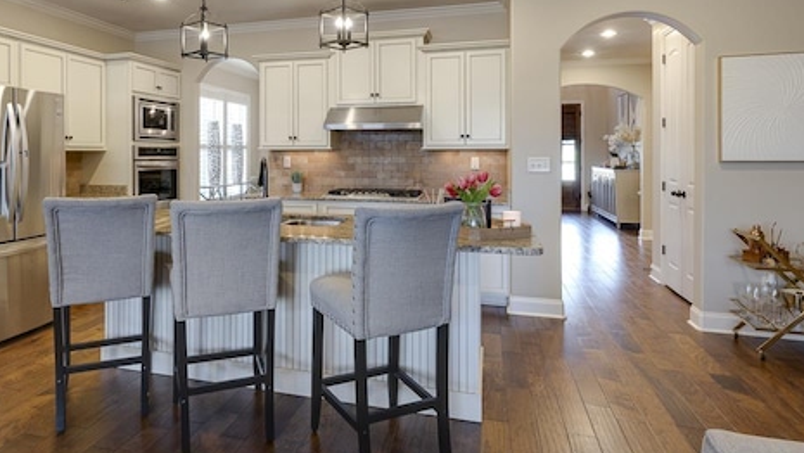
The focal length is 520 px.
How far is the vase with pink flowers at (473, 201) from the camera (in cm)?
256.1
